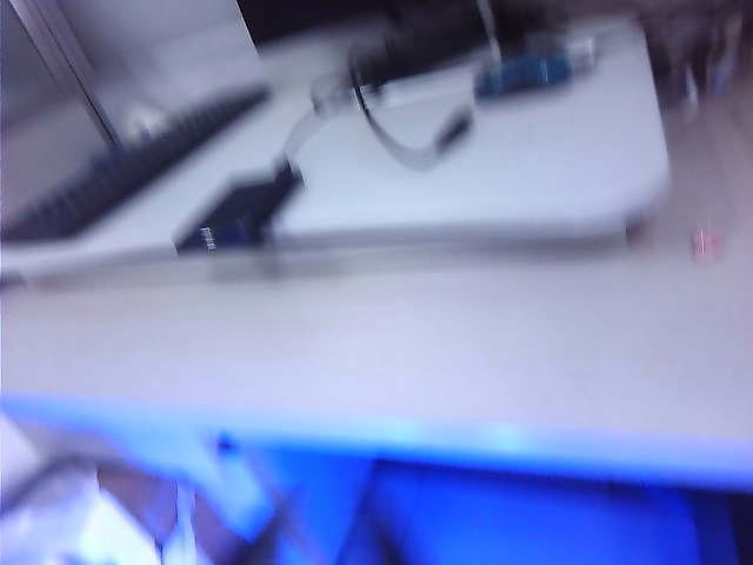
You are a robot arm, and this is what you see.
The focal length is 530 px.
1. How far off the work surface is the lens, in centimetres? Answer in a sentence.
The lens's height over the work surface is 24.6 centimeters.
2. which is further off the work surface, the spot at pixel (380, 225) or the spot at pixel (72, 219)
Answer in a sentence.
Of the spot at pixel (380, 225) and the spot at pixel (72, 219), the spot at pixel (72, 219) is higher.
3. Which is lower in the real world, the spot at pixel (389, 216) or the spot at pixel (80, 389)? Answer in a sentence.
Of the spot at pixel (389, 216) and the spot at pixel (80, 389), the spot at pixel (80, 389) is lower.
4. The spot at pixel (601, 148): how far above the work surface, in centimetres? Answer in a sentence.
The spot at pixel (601, 148) is 5.9 centimeters above the work surface.
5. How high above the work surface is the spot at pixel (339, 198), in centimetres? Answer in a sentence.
Relative to the work surface, the height of the spot at pixel (339, 198) is 5.8 centimeters.
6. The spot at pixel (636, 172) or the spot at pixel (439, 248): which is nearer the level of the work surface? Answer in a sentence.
The one that's lower is the spot at pixel (439, 248).
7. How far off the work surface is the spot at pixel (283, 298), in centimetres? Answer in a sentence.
Relative to the work surface, the height of the spot at pixel (283, 298) is 0.0 centimeters.
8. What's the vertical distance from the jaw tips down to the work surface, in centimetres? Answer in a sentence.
To bring its tips level with the work surface, the hand must descend 16.7 centimeters.
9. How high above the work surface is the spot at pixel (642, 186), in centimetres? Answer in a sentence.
Measured up from the work surface, the spot at pixel (642, 186) is at 5.9 centimeters.
